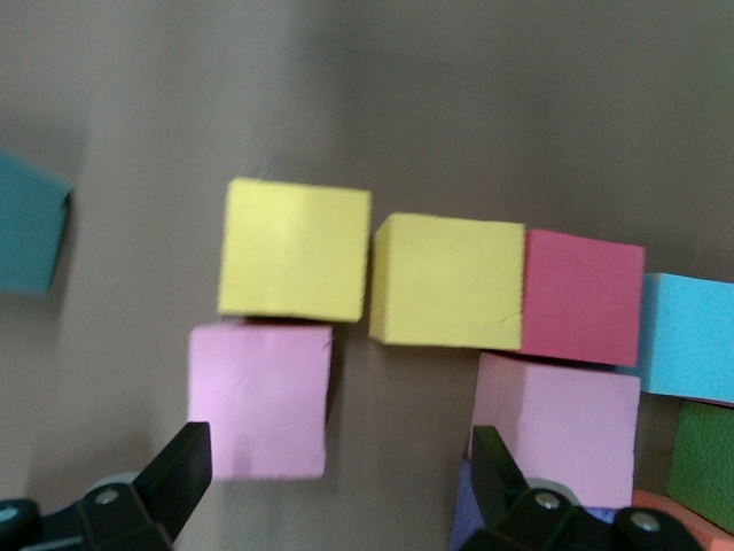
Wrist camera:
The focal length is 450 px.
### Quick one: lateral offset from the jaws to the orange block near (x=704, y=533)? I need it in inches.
6.9 inches to the right.

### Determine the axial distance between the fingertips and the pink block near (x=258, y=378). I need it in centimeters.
2.6 centimeters.

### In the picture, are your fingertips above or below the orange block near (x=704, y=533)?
Above.

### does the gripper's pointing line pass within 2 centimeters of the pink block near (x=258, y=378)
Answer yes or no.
No.

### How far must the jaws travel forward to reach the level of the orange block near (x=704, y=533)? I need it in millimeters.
49 millimeters.

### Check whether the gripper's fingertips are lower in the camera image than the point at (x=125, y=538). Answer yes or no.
No.

